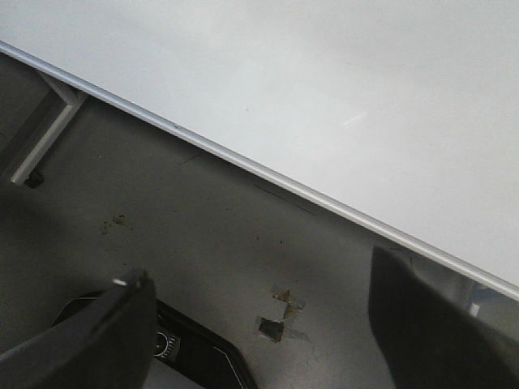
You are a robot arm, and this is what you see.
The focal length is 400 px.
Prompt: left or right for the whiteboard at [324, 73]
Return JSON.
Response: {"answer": "right"}

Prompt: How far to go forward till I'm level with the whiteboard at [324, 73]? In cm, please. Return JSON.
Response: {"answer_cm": 29.8}

